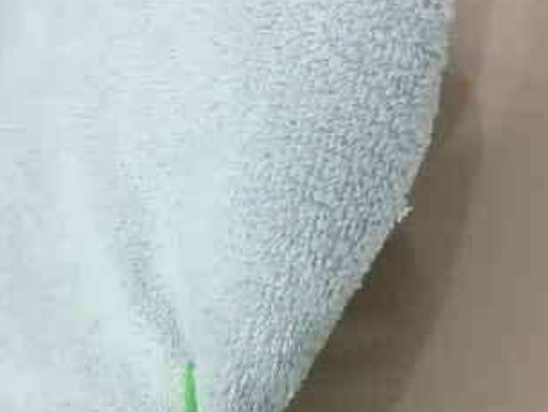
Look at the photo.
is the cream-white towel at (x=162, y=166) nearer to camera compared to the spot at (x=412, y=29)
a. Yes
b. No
b
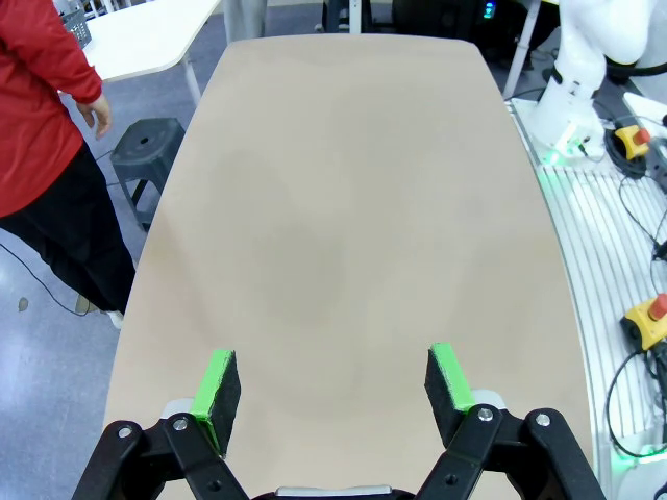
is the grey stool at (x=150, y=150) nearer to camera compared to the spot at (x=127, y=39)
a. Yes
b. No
b
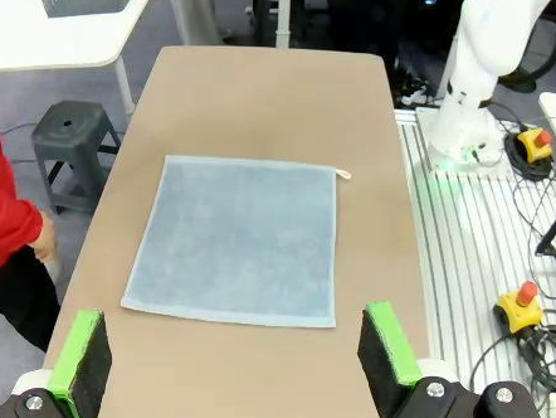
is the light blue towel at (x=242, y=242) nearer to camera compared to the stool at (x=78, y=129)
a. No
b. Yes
b
